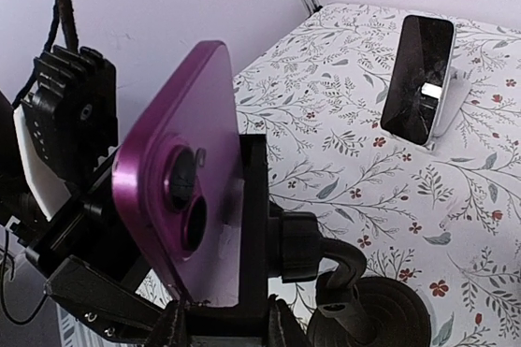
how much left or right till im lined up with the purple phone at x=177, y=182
Left: 1.2 cm

